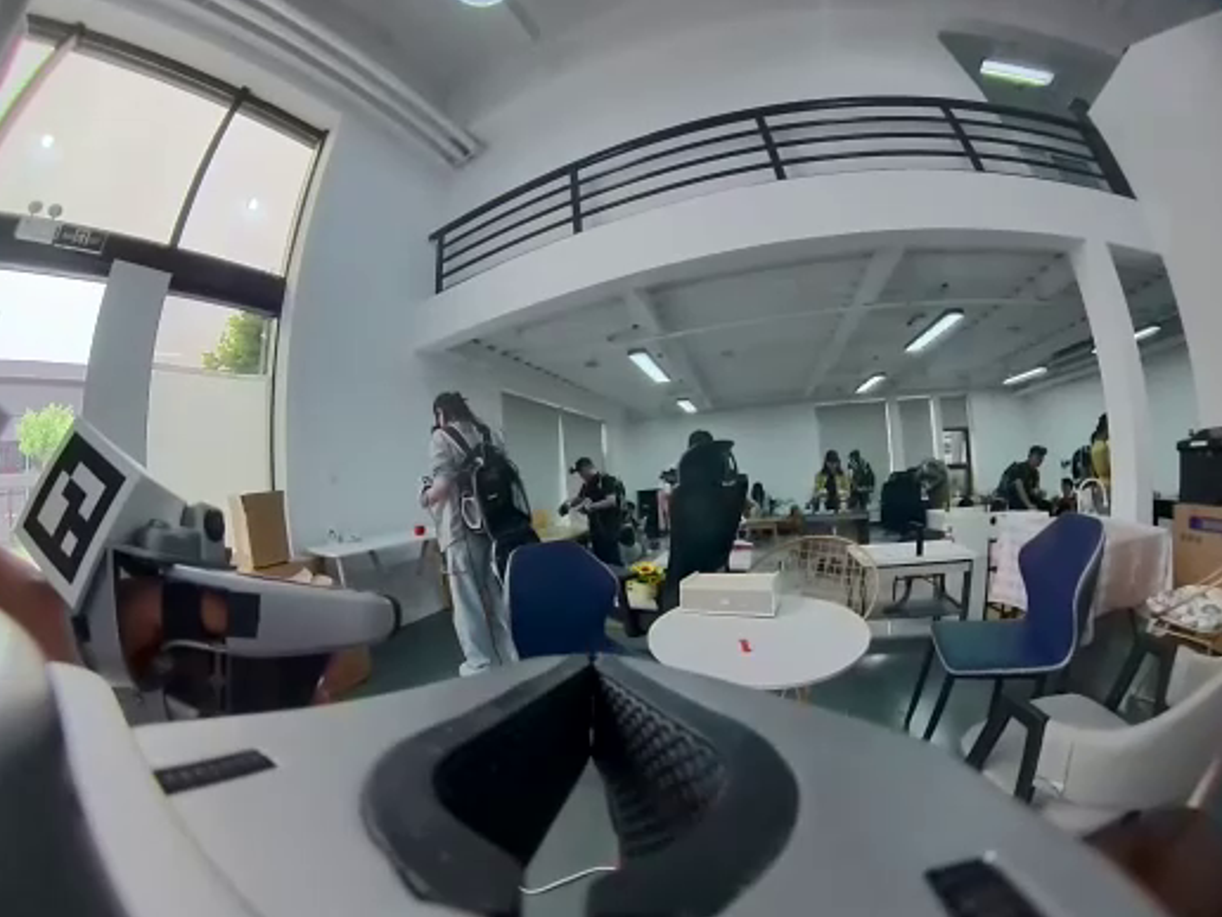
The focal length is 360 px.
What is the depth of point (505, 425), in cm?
435.0
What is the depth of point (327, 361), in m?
2.229
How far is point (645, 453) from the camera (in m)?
5.472
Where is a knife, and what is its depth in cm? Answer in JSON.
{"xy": [744, 645], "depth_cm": 68.3}
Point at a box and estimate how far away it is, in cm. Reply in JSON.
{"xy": [728, 591], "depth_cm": 84.2}
